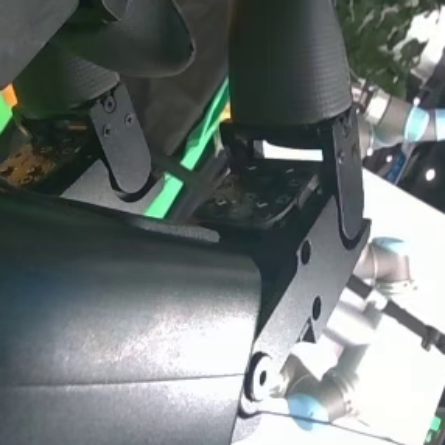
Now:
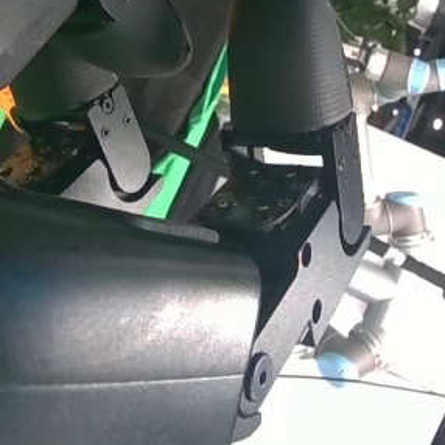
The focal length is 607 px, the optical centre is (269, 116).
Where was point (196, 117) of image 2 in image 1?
[194, 140]
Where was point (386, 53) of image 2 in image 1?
[387, 98]
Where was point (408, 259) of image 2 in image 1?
[390, 303]
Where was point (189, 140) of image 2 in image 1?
[184, 163]
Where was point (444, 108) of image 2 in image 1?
[438, 159]
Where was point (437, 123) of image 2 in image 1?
[430, 174]
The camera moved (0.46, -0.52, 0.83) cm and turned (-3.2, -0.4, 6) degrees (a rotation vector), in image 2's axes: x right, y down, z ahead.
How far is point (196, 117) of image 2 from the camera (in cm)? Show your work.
In image 1: (194, 140)
Lens distortion: small
Without the rotation = (194, 140) rotated by (3.2, 0.4, -6) degrees = (200, 114)
Parallax in x = 200 − 196 = 4 px, too small to triangulate
Estimated depth ≈ 104.7 cm
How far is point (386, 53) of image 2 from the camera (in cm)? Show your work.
In image 1: (387, 98)
Lens distortion: small
Without the rotation = (387, 98) rotated by (3.2, 0.4, -6) degrees = (388, 51)
Parallax in x = 388 − 386 = 2 px, too small to triangulate
Estimated depth ≈ 133.5 cm
